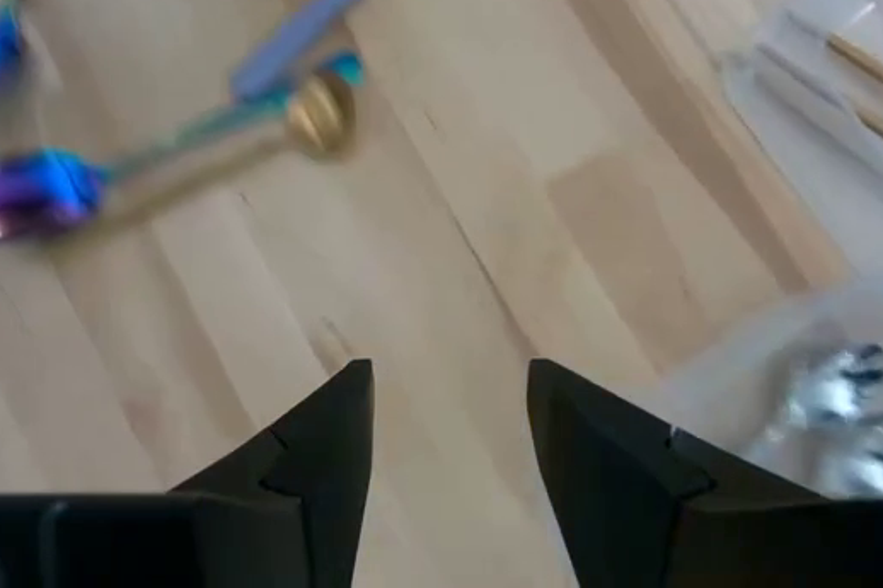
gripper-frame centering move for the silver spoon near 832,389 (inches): 7 right, 3 down
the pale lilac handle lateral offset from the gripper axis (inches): 3 left
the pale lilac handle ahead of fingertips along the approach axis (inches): 8
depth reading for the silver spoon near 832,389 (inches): 10
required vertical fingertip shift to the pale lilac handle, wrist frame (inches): 2 up
